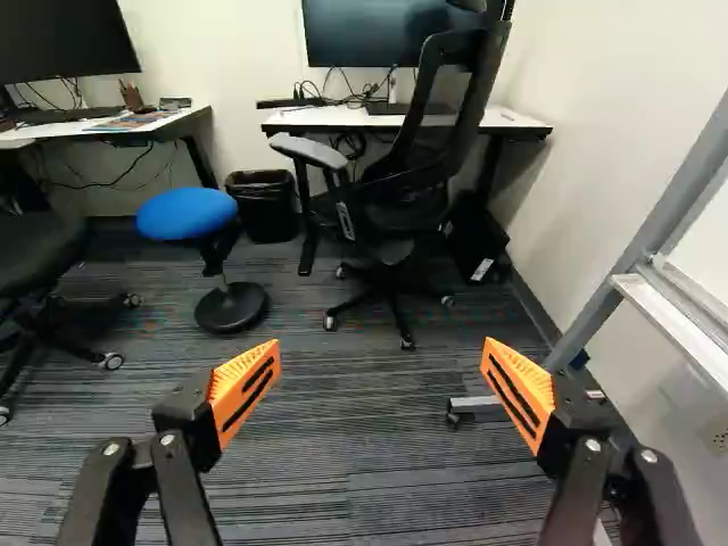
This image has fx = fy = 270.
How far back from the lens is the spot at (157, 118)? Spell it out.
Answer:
Forty-eight inches.
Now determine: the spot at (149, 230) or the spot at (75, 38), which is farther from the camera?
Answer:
The spot at (75, 38).
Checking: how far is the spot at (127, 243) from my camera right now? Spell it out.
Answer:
Seventy inches.
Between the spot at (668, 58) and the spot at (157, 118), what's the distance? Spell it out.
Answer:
Seventy-five inches.
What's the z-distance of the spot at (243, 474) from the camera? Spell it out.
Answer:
Thirty-three inches.
